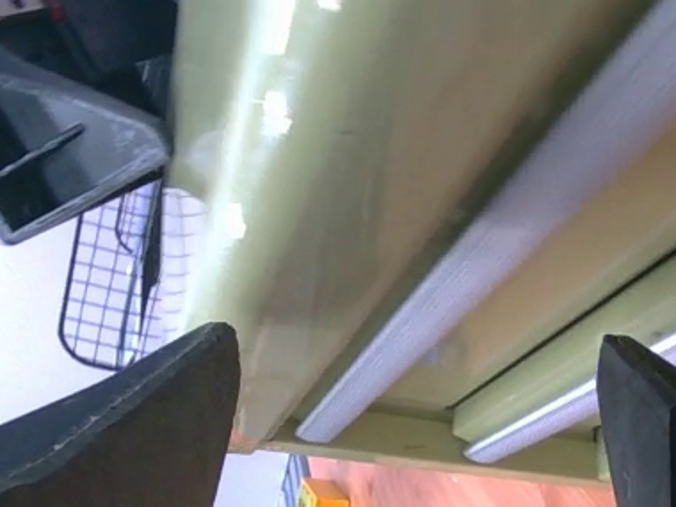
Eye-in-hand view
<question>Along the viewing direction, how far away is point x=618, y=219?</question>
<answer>14.8 centimetres.</answer>
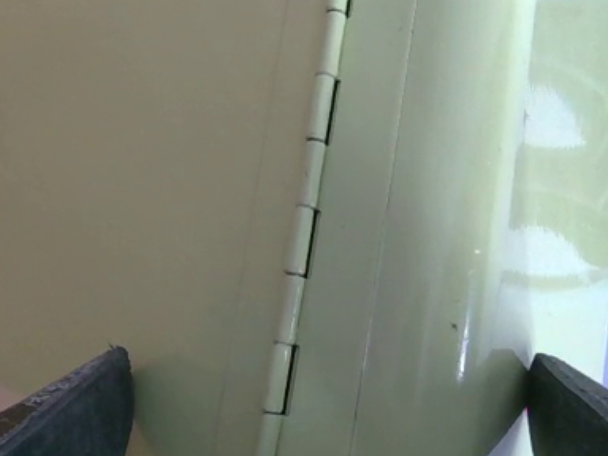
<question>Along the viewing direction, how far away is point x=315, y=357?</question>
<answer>12.2 centimetres.</answer>
